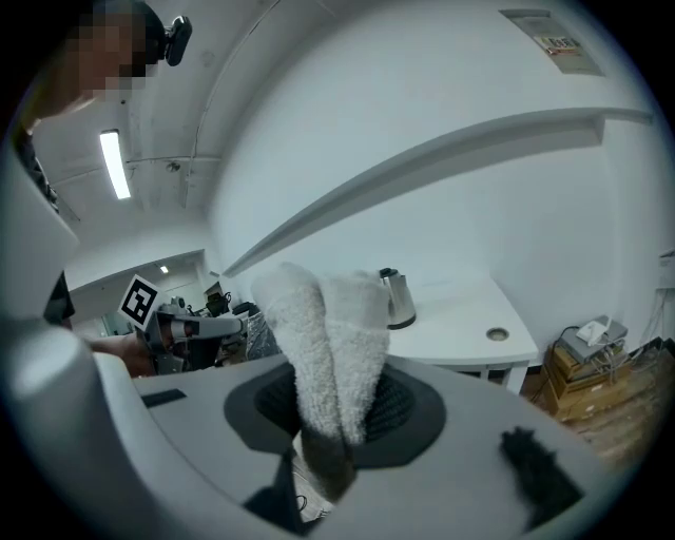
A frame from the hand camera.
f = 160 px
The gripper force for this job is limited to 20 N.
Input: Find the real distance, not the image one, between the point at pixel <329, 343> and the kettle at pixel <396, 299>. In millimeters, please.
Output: 523
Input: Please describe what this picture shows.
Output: A fisheye view of a white-walled room shows two fuzzy, pale upright forms in the foreground, a kettle on a table behind them, and a person at the left whose face is blurred.
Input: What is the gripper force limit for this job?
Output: The gripper force limit is 20 N.
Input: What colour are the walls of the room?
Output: White
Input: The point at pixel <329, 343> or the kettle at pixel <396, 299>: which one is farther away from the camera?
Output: kettle
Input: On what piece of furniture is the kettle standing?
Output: On a white table
